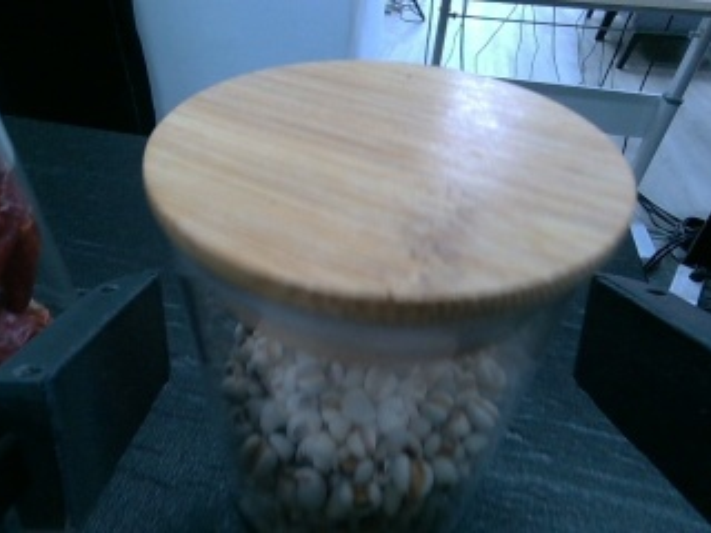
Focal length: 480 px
<question>Depth to the surface at (698, 194), please.</question>
<answer>2.01 meters.</answer>
<question>Find the distance between the surface at (112, 69) and the camera.</question>
<answer>1.44 meters.</answer>
<question>More than 0.85 meters between the camera and the surface at (123, 63)?</question>
<answer>Yes.</answer>
<question>Estimate how far from the lens the surface at (705, 134) is.</question>
<answer>2.47 meters.</answer>
<question>Am I right that the surface at (609, 36) is closer to the camera than the surface at (256, 45), or not?</question>
<answer>No.</answer>
